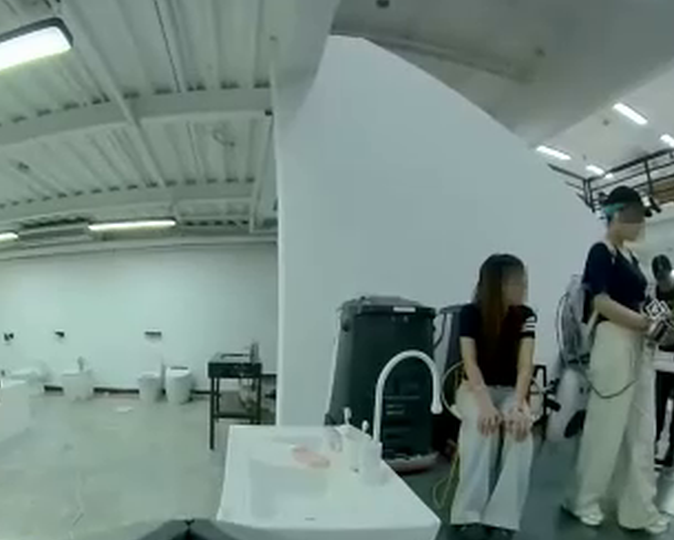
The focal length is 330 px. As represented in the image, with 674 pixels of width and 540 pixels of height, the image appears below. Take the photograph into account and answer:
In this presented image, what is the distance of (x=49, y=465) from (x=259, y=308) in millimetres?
3813

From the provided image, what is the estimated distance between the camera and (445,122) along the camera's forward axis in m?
3.34

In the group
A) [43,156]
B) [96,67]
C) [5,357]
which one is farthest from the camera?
[5,357]

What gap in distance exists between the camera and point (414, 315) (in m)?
2.19

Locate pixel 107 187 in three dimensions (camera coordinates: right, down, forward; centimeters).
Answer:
(-268.7, -120.6, 355.6)

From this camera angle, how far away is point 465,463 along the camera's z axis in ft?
4.87

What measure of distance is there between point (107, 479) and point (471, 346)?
262.0 centimetres

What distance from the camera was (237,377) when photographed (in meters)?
2.88

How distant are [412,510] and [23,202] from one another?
5090 mm

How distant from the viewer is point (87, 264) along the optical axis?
14.264 ft

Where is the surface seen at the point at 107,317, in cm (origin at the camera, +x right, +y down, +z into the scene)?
(-348.6, 58.7, 430.9)

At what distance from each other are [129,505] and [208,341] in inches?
135.21

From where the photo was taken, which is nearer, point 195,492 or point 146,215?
point 195,492

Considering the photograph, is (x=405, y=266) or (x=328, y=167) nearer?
(x=328, y=167)

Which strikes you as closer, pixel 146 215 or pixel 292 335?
pixel 292 335

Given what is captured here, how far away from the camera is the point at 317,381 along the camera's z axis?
5.876 ft

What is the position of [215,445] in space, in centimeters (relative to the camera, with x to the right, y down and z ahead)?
(-107.6, 166.6, 273.9)

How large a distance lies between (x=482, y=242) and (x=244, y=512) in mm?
2994

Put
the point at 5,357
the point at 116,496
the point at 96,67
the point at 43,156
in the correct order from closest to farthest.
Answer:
the point at 116,496 → the point at 96,67 → the point at 43,156 → the point at 5,357

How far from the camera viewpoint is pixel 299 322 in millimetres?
1817

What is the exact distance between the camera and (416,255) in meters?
2.81

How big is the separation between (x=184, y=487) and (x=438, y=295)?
2.46 meters

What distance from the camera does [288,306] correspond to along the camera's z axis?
71.41 inches
